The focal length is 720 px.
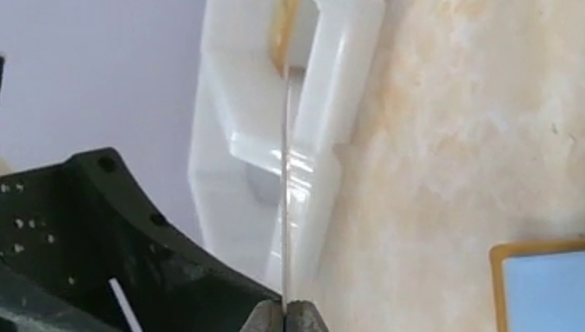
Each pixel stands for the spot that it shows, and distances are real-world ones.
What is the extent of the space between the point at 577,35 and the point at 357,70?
18.5 cm

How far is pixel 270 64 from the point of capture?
57.5cm

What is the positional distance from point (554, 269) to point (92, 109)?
24.70 inches

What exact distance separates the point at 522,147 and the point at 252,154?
8.45 inches

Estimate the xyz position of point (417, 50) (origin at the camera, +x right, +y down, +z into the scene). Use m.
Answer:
(0.070, -0.064, 0.408)

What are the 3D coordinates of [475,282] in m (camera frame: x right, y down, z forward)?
(0.090, 0.057, 0.347)

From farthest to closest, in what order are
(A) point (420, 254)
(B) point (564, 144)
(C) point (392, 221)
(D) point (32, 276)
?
1. (C) point (392, 221)
2. (A) point (420, 254)
3. (B) point (564, 144)
4. (D) point (32, 276)

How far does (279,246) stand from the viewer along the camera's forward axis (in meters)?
0.529

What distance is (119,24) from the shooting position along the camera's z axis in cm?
82.0

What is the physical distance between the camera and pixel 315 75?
1.461 feet

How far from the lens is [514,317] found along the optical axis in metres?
0.295

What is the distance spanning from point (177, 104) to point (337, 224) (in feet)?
1.211

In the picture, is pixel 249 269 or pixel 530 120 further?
pixel 249 269

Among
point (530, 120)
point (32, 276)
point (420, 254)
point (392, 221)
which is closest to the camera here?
point (32, 276)

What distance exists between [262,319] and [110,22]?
2.431ft

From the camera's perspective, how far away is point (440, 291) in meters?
0.377

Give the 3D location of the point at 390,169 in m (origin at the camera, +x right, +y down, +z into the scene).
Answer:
(0.060, 0.003, 0.439)

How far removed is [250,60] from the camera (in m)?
0.579

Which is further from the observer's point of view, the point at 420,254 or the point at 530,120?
the point at 420,254

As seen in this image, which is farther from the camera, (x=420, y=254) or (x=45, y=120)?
(x=45, y=120)

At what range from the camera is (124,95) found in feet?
2.676

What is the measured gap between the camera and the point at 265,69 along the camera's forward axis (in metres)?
0.570

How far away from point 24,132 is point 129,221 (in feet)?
1.864
